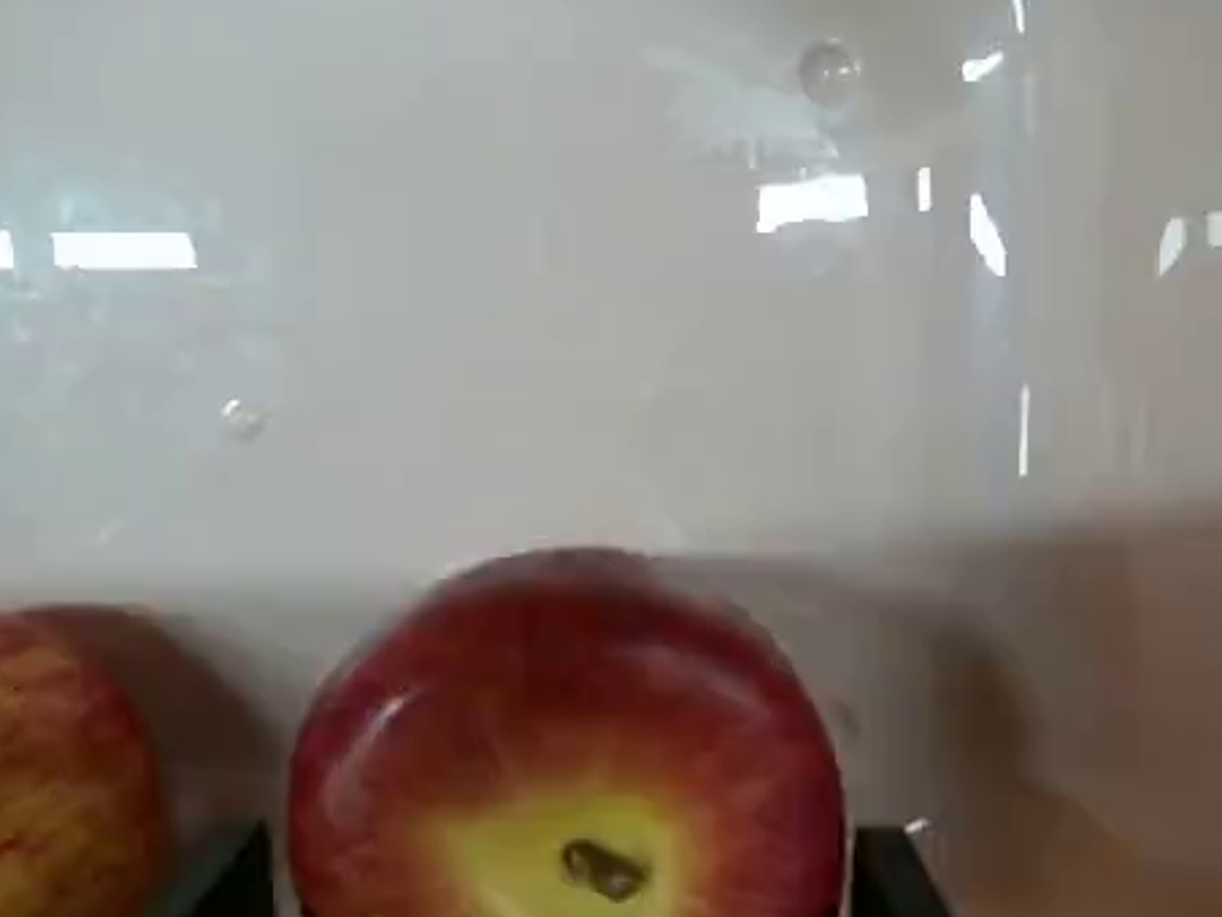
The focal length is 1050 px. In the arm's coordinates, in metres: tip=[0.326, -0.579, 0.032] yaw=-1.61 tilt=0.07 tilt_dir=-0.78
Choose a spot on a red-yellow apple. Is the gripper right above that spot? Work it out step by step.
Red-yellow apple: pixel (569, 837)
Going straight down, the gripper lands at: (568, 847)
Offset right in the image ≈ 0.001 m
Offset up in the image ≈ 0.017 m
Image right, in the arm's axes = (cos(yaw), sin(yaw)) = (cos(-1.61), sin(-1.61)) = (-0.039, -0.999)
Image up, in the arm's axes = (-sin(yaw), cos(yaw)) = (0.999, -0.039)
Move = offset right × image right + offset up × image up = 0.001 × (-0.039, -0.999) + 0.017 × (0.999, -0.039) = (0.017, -0.002) m
Target = tip + move = (0.326, -0.579) + (0.017, -0.002) = (0.343, -0.581) m
Length of the move = √(0.017² + (-0.002)²) = 0.017 m
Lined up (within 0.02 m)? 0.017 < 0.02, so yes
